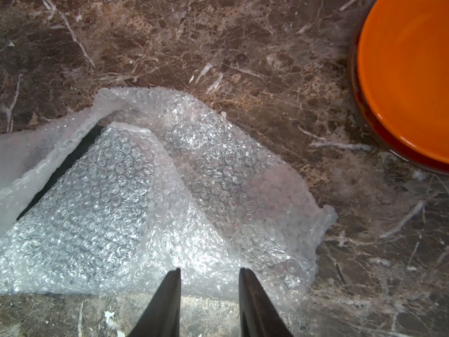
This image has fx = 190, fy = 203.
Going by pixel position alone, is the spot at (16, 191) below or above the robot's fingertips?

above

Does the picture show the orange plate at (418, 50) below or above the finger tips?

above

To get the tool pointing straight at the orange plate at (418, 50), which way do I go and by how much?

6.5 inches right, 4.0 inches up

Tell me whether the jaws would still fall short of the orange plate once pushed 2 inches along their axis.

yes

